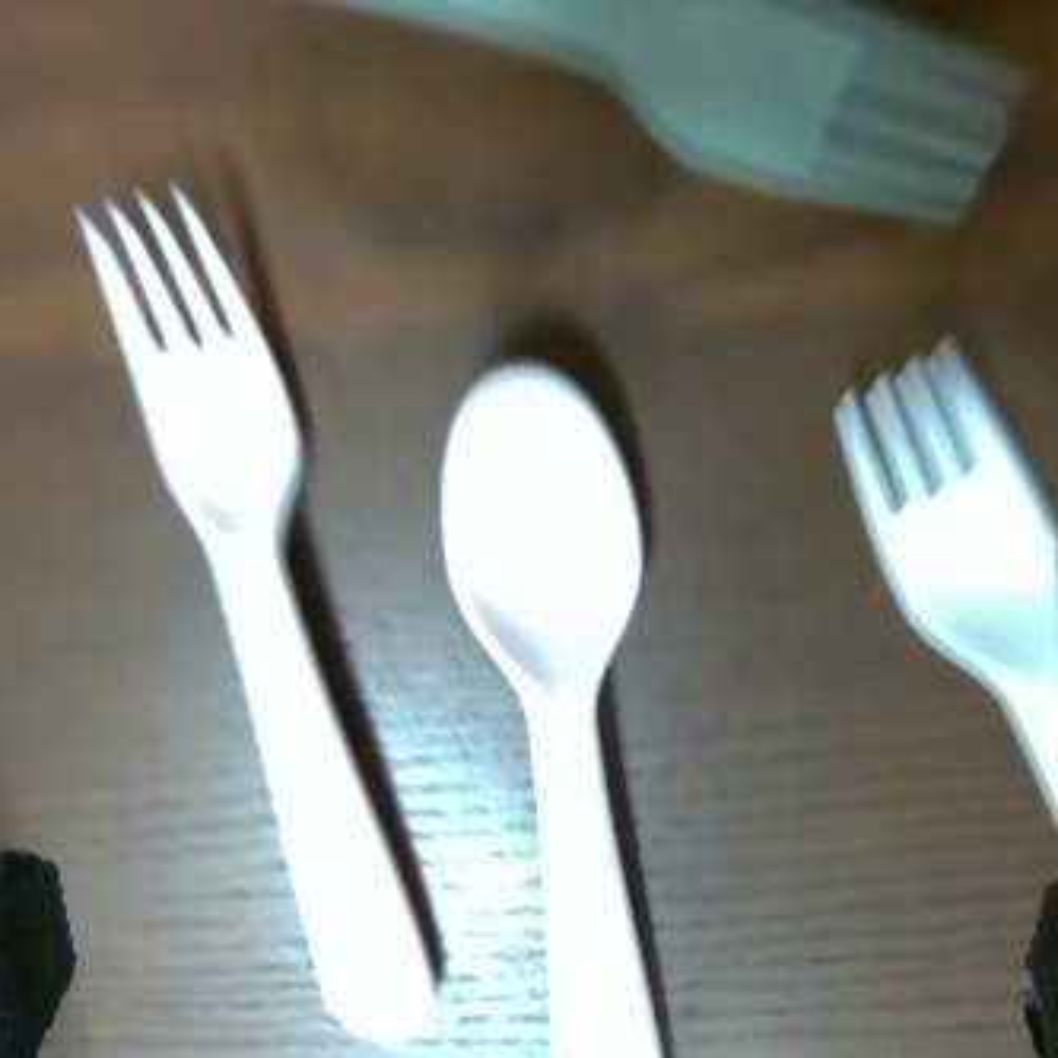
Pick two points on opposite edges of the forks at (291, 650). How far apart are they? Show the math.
Real size ≈ 16.8 cm
Edge pixels: (148, 198), (413, 1035)
Apparent size = √((413 − 148)² + (1035 − 198)²) = 878 px
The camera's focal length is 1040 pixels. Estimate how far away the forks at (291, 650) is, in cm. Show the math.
Distance = focal length × real size ÷ apparent size = 1040 × 16.8 ÷ 878 = 19.9 cm
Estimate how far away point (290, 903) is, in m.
0.207
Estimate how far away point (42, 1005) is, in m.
0.095
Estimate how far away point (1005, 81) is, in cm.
15.7
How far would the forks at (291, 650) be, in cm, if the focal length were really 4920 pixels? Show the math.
Distance = focal length × real size ÷ apparent size = 4920 × 16.8 ÷ 878 = 94.1 cm
